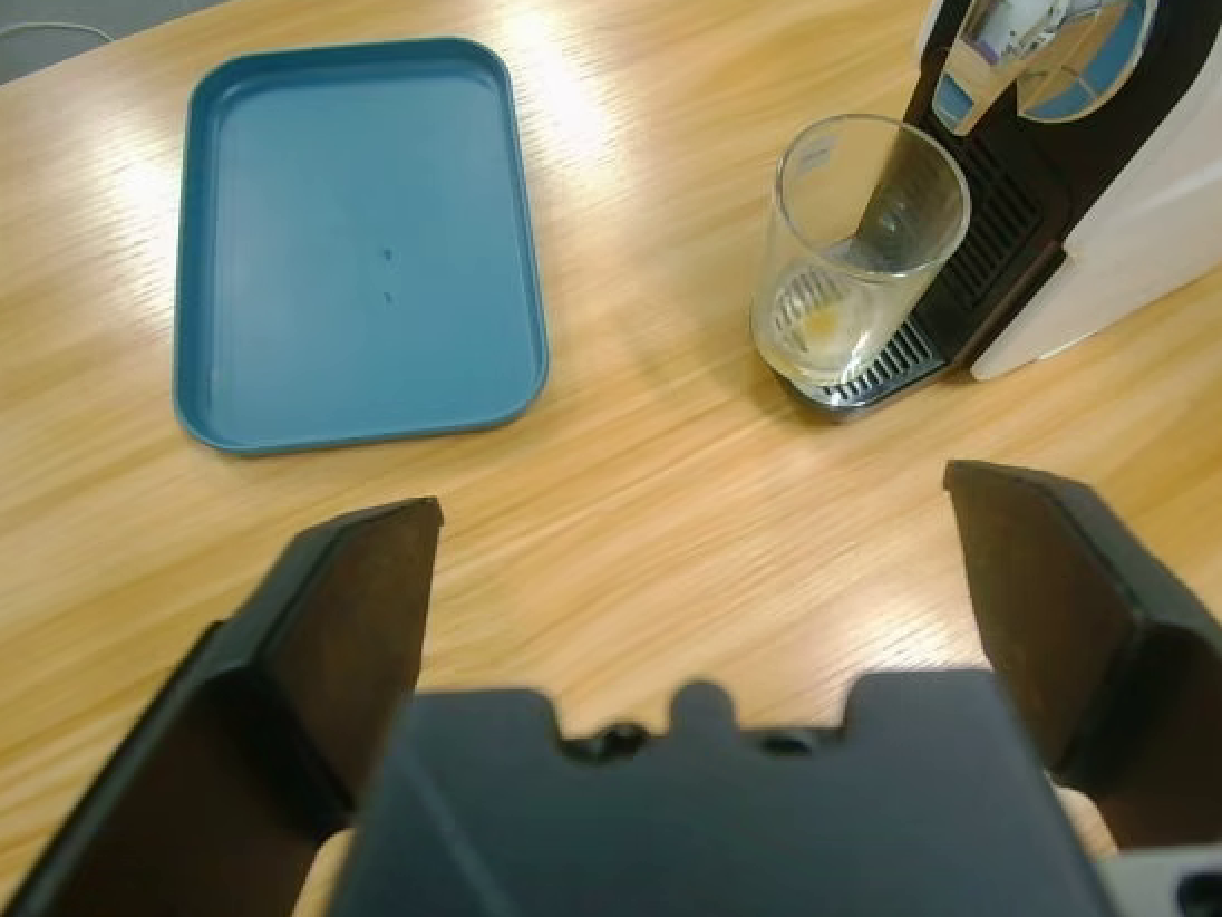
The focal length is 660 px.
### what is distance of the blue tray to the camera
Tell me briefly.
The blue tray has a depth from the camera of 33.6 cm.

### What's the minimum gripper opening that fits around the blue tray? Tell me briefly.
The true width of the blue tray is 17.0 cm.

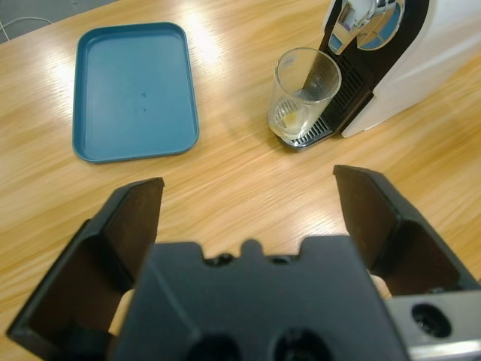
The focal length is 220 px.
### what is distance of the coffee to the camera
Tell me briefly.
The coffee has a depth from the camera of 26.5 cm.

